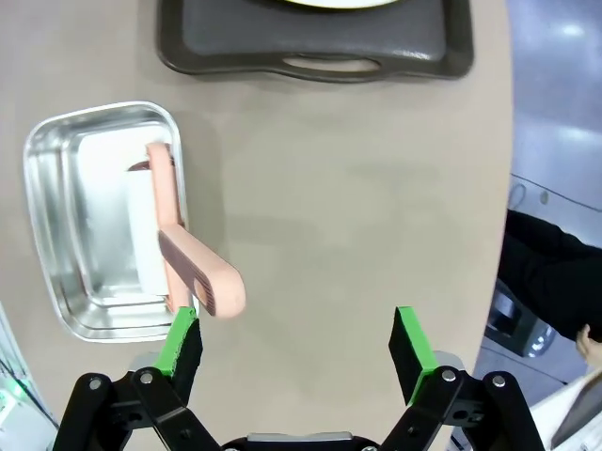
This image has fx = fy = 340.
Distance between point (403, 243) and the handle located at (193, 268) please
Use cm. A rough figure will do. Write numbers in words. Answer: Twenty-four centimetres.
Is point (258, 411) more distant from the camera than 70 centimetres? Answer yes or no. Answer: No.
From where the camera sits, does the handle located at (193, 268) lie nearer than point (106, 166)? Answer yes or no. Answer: Yes.
